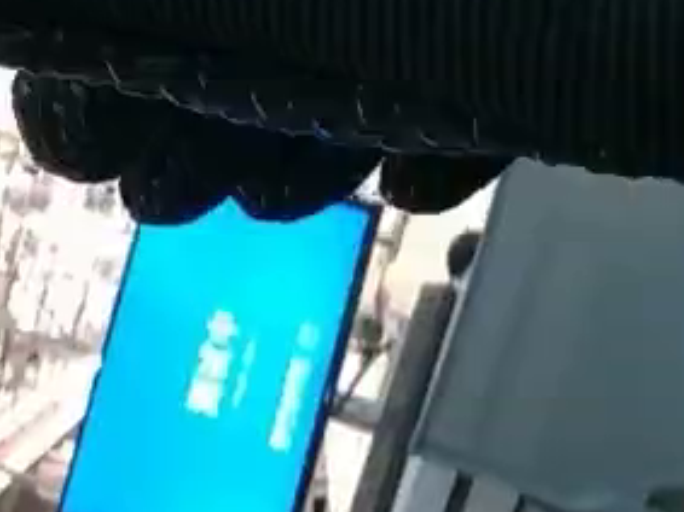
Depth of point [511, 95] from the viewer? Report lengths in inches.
2.5

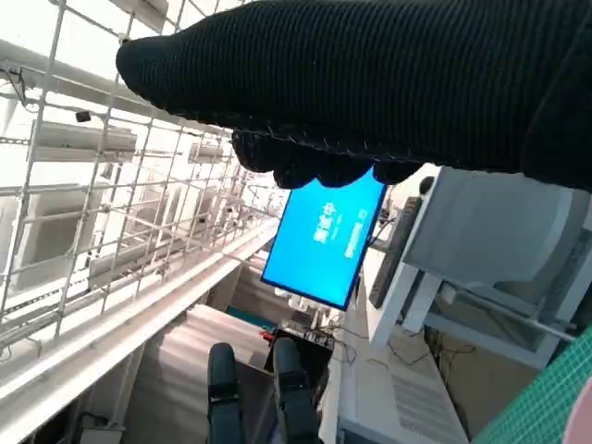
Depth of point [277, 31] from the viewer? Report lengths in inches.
2.4

